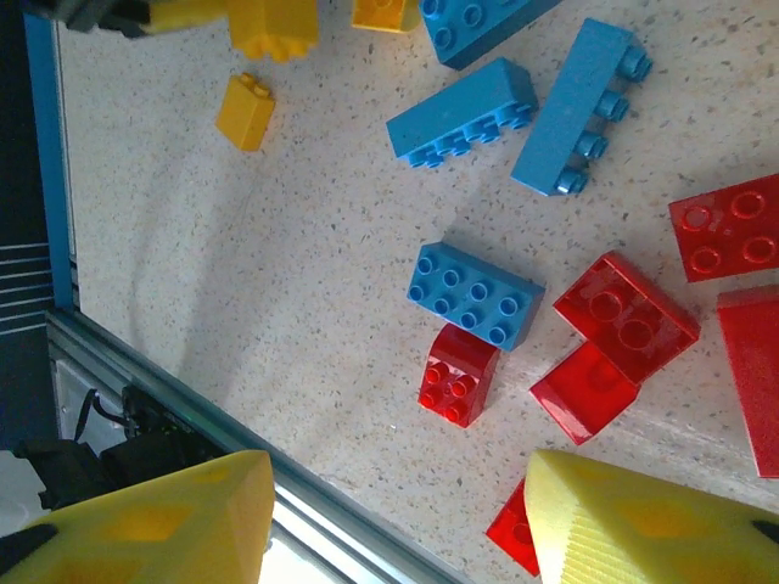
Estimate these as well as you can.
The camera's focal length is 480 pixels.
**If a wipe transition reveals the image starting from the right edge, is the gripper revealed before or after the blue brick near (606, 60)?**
after

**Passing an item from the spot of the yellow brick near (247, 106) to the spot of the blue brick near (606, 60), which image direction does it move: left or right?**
right

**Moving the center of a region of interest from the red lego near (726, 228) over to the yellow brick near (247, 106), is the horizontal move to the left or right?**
left

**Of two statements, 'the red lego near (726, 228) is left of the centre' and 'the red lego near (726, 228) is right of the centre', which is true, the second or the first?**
the second

